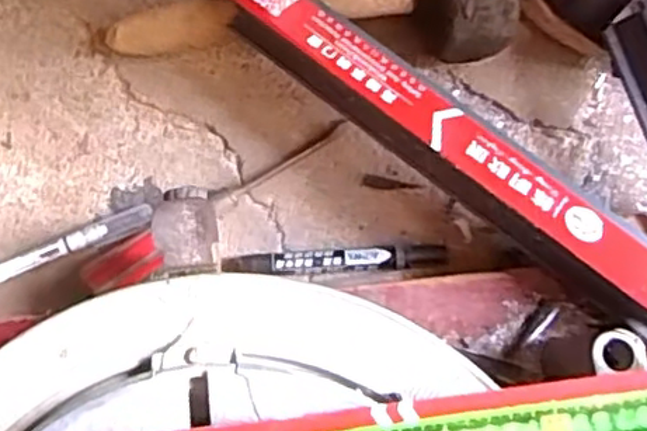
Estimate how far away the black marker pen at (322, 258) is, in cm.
48.9
